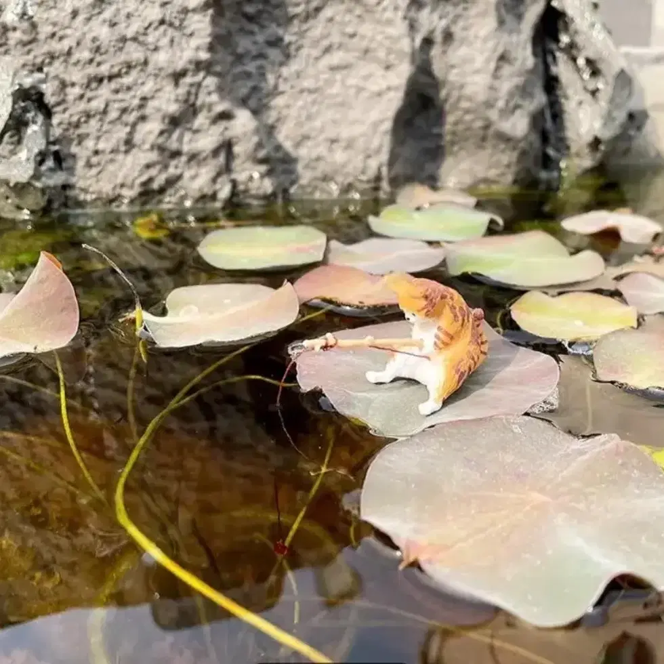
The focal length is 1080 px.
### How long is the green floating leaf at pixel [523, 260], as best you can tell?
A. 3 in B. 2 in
B

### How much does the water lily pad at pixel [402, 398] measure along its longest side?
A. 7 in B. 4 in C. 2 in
C

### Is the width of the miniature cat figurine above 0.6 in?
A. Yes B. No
A

